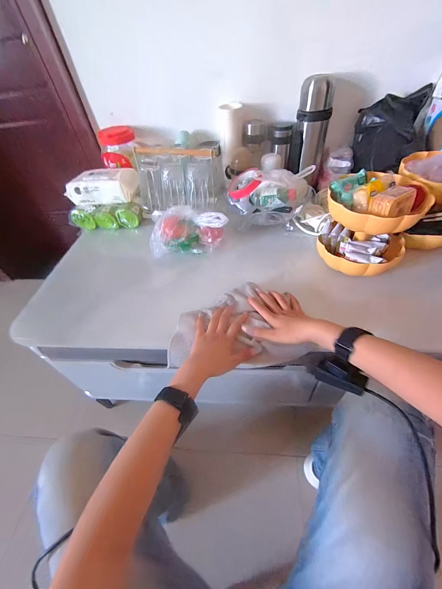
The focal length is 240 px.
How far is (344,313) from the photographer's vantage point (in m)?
0.581

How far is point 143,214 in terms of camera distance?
0.814m

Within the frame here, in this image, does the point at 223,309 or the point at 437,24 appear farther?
the point at 437,24

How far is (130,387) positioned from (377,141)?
108.2 centimetres

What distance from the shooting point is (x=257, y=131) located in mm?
767

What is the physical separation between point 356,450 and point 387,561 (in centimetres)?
11.1

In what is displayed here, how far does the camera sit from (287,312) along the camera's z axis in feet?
1.551

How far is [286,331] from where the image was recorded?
1.387 feet

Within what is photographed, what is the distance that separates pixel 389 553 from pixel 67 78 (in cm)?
123.3

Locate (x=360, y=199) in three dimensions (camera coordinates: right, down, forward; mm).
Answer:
(269, -185, 469)

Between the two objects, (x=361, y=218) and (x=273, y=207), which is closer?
(x=361, y=218)

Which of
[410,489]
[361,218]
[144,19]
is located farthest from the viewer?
[144,19]

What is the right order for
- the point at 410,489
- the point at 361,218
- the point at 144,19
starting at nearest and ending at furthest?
the point at 410,489 < the point at 361,218 < the point at 144,19

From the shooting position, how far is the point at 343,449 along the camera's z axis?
37.2cm

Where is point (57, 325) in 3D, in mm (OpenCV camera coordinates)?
(-421, 79, 625)

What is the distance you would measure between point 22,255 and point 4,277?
170mm

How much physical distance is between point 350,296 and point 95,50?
3.261 ft

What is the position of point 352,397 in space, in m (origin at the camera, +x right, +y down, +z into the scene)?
(0.223, 0.175, 0.412)

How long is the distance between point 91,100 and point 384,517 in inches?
46.11

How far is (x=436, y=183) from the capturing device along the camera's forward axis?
0.477 m

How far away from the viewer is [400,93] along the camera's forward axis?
0.716 metres

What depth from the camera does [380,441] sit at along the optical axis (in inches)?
13.31
